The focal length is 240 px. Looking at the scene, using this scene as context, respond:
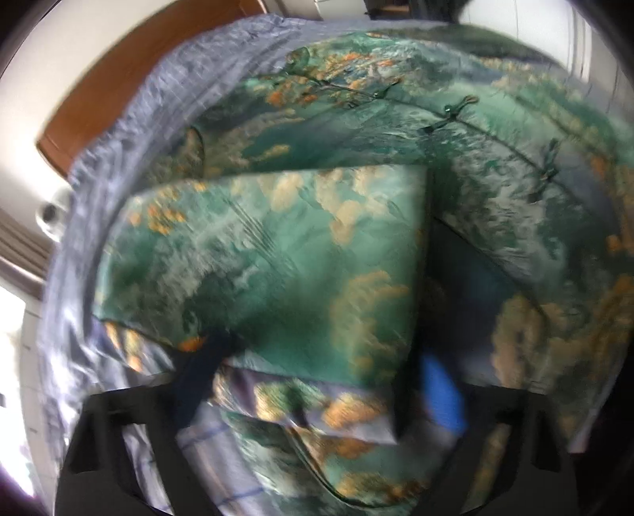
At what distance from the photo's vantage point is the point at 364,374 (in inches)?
3.00

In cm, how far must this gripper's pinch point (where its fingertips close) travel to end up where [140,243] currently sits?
14.9

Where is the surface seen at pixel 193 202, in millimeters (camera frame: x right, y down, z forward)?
(-90, -44, 161)

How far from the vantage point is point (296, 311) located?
0.322ft

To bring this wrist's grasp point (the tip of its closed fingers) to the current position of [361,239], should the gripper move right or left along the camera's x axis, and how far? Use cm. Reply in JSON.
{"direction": "right", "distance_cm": 2.0}

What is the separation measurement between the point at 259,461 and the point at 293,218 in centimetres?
12.6

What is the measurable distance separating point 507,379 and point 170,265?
0.638 feet

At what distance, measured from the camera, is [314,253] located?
108 mm

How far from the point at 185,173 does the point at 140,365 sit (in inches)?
8.30

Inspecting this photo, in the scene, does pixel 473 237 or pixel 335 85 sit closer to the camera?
pixel 473 237

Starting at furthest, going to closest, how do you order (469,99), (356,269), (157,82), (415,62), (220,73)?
(157,82), (220,73), (415,62), (469,99), (356,269)

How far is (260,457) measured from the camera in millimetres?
90

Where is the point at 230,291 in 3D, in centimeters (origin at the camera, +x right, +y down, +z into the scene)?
(-4.2, 1.5, 11.6)

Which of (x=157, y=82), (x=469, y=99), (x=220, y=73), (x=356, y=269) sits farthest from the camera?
(x=157, y=82)

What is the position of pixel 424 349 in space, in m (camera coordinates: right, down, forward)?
(0.045, 0.036, 0.089)

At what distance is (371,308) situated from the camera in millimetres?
86

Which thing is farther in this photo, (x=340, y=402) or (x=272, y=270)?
(x=272, y=270)

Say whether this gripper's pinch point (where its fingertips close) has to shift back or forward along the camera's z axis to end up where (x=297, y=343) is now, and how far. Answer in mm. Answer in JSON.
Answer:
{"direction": "back", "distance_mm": 40}

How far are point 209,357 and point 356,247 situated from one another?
77 mm

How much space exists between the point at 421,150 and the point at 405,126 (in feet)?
0.11

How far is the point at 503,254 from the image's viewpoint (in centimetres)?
9.5

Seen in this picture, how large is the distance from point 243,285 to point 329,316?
0.157 feet

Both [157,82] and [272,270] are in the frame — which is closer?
[272,270]

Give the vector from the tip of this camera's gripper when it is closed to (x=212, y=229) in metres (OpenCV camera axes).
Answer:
(-0.063, -0.055, 0.011)

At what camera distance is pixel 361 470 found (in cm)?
7.5

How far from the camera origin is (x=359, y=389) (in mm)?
75

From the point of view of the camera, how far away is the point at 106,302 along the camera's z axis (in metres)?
0.13
